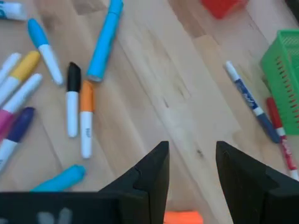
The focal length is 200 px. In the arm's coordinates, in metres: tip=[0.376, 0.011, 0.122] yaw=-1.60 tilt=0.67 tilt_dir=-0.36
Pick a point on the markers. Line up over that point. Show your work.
Markers: at (87, 118)
Going straight down, the gripper lands at: (152, 158)
Offset right in the picture ≈ -0.076 m
Offset up in the picture ≈ 0.042 m
Picture right, in the arm's axes = (cos(yaw), sin(yaw)) = (cos(-1.60), sin(-1.60)) = (-0.029, -1.000)
Picture up, in the arm's axes = (-sin(yaw), cos(yaw)) = (1.000, -0.029)
Move = offset right × picture right + offset up × picture up = -0.076 × (-0.029, -1.000) + 0.042 × (1.000, -0.029) = (0.044, 0.075) m
New position = tip + move = (0.376, 0.011) + (0.044, 0.075) = (0.420, 0.086) m
Distance to move = √(0.044² + 0.075²) = 0.087 m
Lined up before the move (within 0.02 m)? 0.087 ≥ 0.02, so no
